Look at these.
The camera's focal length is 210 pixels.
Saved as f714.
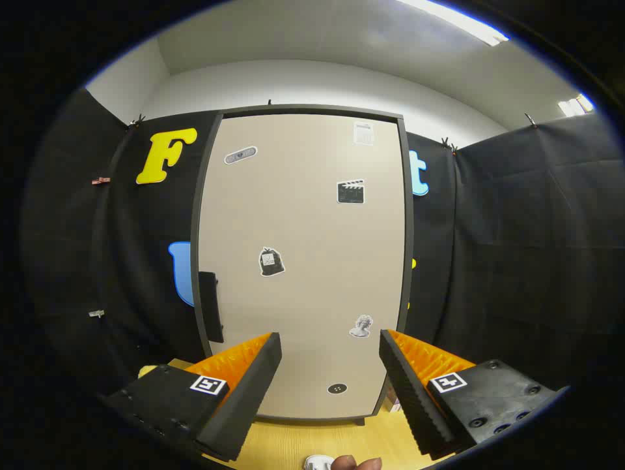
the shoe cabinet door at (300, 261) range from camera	338 mm
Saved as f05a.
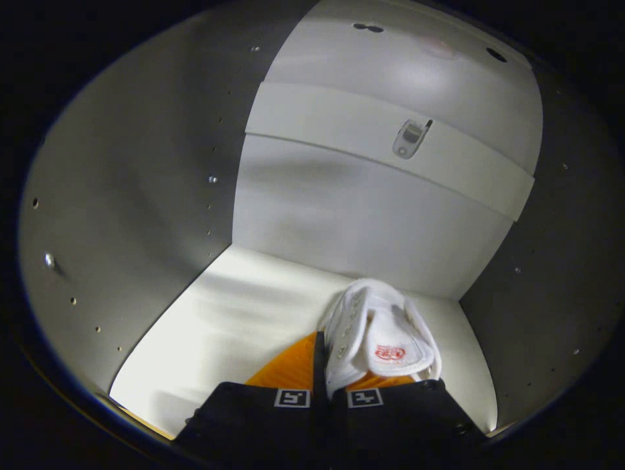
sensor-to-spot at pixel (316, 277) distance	225 mm
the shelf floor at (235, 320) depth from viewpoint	150 mm
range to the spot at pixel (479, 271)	219 mm
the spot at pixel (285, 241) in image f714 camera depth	339 mm
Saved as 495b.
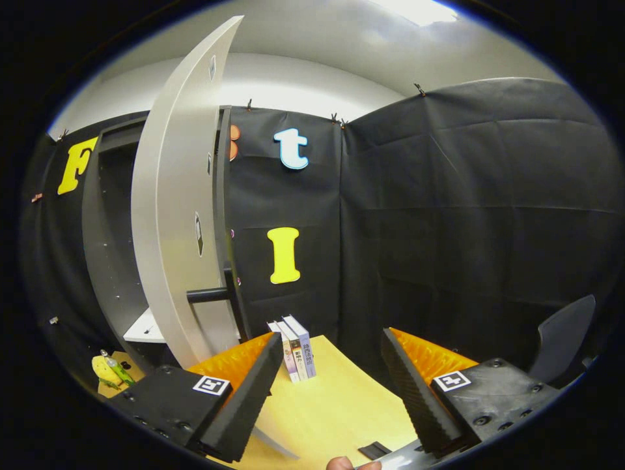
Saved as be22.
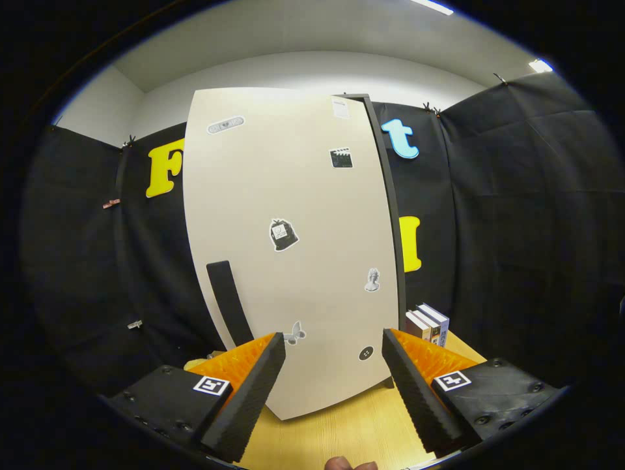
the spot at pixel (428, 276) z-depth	941 mm
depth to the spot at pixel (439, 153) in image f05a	162 mm
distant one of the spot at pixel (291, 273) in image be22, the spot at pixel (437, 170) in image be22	the spot at pixel (437, 170) in image be22
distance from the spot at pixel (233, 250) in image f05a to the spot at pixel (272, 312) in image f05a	107 mm
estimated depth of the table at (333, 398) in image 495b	463 mm
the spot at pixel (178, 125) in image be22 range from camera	762 mm
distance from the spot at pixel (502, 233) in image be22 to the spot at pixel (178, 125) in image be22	1675 mm
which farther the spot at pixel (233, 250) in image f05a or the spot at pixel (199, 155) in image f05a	the spot at pixel (233, 250) in image f05a
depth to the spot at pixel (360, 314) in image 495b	1102 mm
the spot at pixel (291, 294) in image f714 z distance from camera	338 mm
